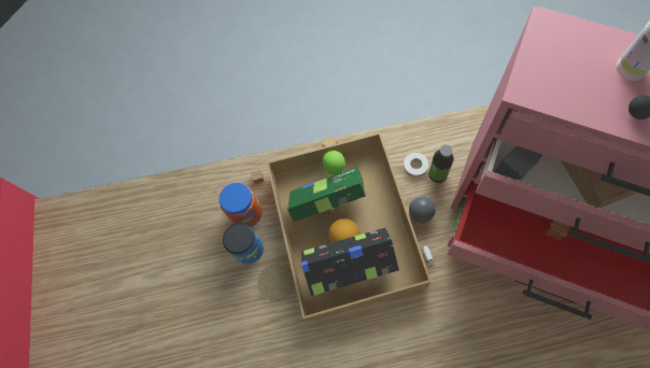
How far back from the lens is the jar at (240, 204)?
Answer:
112.1 cm
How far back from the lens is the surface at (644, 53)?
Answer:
66.9 cm
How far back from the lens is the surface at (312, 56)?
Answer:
256.5 cm
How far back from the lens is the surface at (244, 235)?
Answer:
110.1 cm
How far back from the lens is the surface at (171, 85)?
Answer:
256.6 cm
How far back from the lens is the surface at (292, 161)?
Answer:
123.1 cm
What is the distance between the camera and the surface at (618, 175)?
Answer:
75.5 cm
